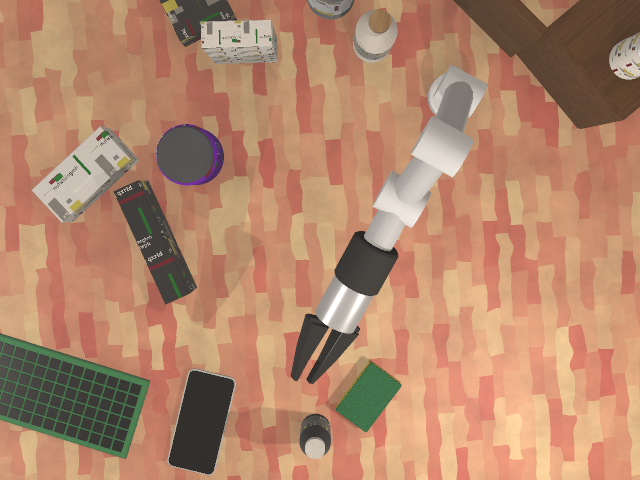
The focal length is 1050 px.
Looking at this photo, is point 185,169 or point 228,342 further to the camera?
point 228,342

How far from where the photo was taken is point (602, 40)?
1.402 m

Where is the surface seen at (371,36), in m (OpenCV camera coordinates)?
(0.072, -0.284, 1.464)

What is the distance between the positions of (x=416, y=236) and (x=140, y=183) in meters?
0.436

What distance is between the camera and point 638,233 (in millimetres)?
1654

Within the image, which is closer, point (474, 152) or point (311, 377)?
point (311, 377)

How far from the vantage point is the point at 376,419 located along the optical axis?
64.84 inches

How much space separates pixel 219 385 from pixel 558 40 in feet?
2.413

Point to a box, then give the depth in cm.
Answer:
[240,41], 144.6 cm

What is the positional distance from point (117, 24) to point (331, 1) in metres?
0.370

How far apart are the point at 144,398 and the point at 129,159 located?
1.249 ft

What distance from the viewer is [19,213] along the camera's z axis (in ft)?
5.432

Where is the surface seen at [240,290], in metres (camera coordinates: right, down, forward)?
(-0.126, 0.080, 1.661)

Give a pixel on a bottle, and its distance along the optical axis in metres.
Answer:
[315,436], 1.559 metres

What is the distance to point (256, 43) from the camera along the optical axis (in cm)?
144.6

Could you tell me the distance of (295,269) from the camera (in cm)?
165.9

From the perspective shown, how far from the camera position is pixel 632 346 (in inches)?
65.50

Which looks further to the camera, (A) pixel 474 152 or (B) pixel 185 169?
(A) pixel 474 152

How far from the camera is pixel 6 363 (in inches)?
65.01
